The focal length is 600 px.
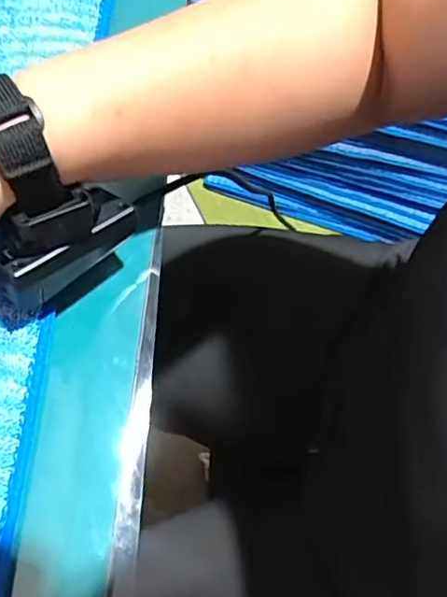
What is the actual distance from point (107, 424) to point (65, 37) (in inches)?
9.48

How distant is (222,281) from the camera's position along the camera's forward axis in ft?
1.575

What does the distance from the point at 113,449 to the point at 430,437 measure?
13.9 centimetres

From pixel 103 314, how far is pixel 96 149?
88 mm

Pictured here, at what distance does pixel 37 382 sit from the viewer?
279 mm

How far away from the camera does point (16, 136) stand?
9.05 inches

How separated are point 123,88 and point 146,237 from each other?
88mm

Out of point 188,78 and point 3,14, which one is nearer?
point 188,78

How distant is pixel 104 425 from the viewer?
280 mm

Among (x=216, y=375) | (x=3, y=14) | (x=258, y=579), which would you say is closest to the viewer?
(x=3, y=14)

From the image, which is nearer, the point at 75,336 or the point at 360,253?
the point at 75,336

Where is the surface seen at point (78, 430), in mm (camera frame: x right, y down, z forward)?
(-69, 62, 277)

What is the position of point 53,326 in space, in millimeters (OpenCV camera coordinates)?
(-86, 14, 294)

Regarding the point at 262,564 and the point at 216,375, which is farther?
the point at 216,375

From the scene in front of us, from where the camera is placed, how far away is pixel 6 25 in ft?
1.203

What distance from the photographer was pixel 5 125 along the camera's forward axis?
0.749 feet

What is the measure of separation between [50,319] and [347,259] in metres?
0.280

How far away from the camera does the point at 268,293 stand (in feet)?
1.515

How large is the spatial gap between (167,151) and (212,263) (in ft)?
0.739

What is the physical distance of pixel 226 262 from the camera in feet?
1.636

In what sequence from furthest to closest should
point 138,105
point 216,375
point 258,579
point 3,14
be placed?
point 216,375, point 258,579, point 3,14, point 138,105

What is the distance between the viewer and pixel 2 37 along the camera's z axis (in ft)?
1.188

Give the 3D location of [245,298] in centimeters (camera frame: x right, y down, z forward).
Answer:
(1.5, 0.0, 46.5)
